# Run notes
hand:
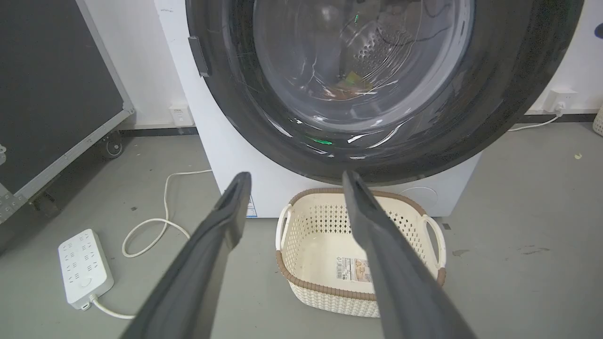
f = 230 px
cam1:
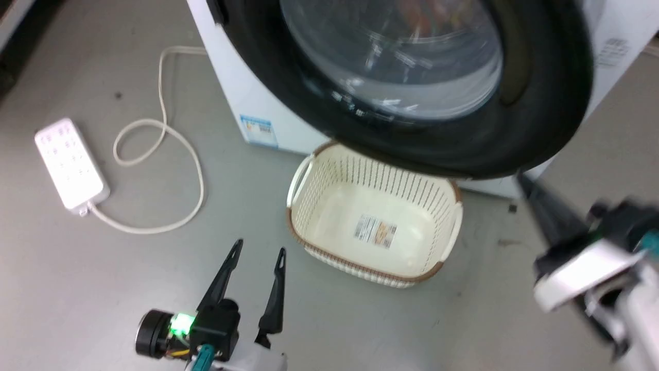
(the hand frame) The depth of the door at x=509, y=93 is thirty-four centimetres.
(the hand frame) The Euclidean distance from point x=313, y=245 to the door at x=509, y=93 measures fifty-one centimetres.
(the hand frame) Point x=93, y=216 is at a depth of seventy-seven centimetres.
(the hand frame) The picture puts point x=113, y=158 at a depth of one hundred five centimetres.
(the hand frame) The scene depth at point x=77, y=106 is eighty-two centimetres.
